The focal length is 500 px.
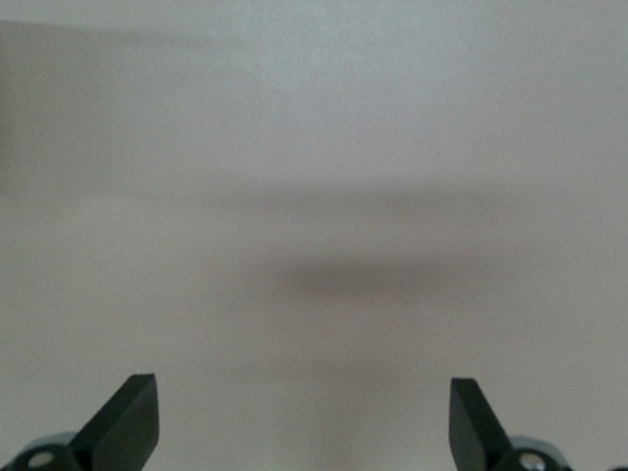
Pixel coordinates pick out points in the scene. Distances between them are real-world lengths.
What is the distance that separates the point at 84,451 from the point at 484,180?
0.47 meters

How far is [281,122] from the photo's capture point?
1.699 feet

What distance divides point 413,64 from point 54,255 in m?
0.45

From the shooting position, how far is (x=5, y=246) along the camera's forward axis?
0.58 meters

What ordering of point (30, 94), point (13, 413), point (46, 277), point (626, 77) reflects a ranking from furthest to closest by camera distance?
1. point (13, 413)
2. point (46, 277)
3. point (30, 94)
4. point (626, 77)

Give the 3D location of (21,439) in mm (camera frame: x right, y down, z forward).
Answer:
(-358, 249, 640)

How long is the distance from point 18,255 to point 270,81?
0.35 meters

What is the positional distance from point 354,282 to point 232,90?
24.4 centimetres

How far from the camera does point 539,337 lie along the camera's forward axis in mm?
558

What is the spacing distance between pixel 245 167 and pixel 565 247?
35.8 centimetres

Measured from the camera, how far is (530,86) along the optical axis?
490mm

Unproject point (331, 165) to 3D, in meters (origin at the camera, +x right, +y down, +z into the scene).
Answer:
(0.019, -0.075, 0.525)

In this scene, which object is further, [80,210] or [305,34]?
[80,210]

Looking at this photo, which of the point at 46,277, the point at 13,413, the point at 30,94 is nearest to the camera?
the point at 30,94

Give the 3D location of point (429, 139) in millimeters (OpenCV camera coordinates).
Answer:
(120, -101, 511)

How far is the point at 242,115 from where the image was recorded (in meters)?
0.52

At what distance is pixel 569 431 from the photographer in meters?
0.59

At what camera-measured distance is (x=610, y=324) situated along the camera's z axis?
548 mm

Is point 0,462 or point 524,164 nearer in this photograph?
point 524,164

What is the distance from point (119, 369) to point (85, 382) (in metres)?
0.05

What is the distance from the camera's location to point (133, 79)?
1.698ft

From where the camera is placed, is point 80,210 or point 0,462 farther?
point 0,462

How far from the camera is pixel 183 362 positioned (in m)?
0.60
